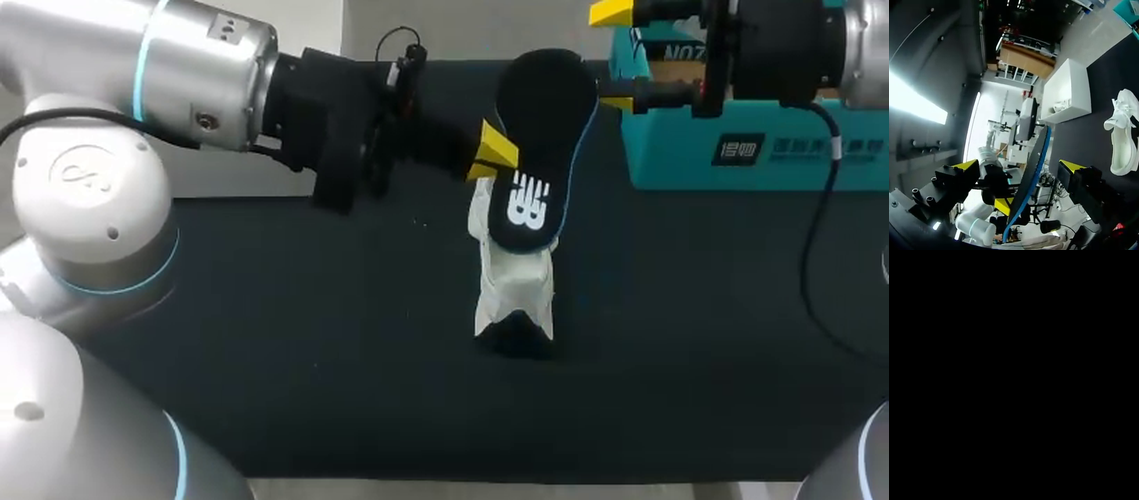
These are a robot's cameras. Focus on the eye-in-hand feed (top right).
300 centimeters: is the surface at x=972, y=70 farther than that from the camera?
Yes

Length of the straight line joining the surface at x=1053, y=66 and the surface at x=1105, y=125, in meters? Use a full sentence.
The Euclidean distance from the surface at x=1053, y=66 to the surface at x=1105, y=125 measures 3.451 meters.

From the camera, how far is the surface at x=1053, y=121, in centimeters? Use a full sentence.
Measured from the camera, the surface at x=1053, y=121 is 74.4 centimeters away.

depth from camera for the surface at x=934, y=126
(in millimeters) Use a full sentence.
In camera coordinates, the surface at x=934, y=126 has a depth of 2887 millimeters.

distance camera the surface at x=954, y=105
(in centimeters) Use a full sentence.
The surface at x=954, y=105 sits 402.9 centimeters from the camera.

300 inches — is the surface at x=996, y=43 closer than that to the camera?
Yes

